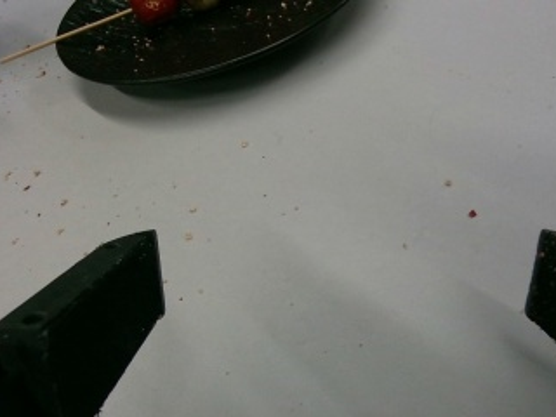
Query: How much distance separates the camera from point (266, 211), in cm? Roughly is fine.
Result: 15
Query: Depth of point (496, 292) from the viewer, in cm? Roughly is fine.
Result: 11
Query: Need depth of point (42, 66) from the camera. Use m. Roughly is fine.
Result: 0.28
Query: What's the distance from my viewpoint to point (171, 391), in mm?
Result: 120
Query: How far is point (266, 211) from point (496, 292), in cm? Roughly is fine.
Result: 9
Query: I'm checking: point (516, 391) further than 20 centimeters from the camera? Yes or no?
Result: No.
